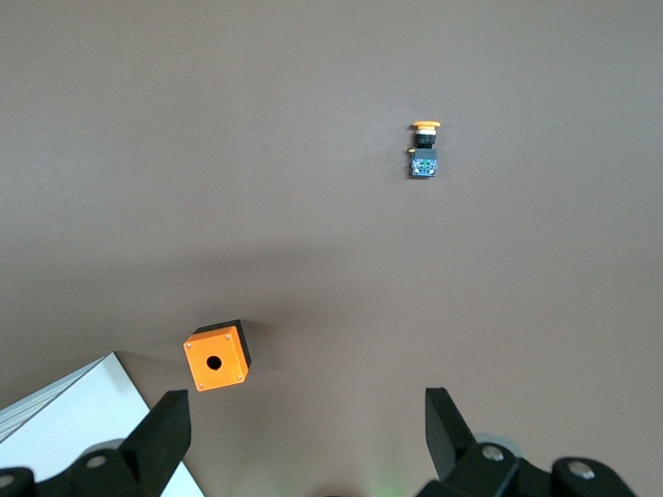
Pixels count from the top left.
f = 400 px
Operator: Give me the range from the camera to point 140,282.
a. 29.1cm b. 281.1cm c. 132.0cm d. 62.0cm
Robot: d. 62.0cm
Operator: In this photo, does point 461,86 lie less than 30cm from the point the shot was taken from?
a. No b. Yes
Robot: a. No
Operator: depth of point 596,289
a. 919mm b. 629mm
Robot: b. 629mm
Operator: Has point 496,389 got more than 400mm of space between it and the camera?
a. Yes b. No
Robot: a. Yes
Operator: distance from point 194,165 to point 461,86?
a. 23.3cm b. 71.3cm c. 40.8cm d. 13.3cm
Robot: c. 40.8cm
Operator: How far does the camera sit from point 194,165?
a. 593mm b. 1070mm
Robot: a. 593mm
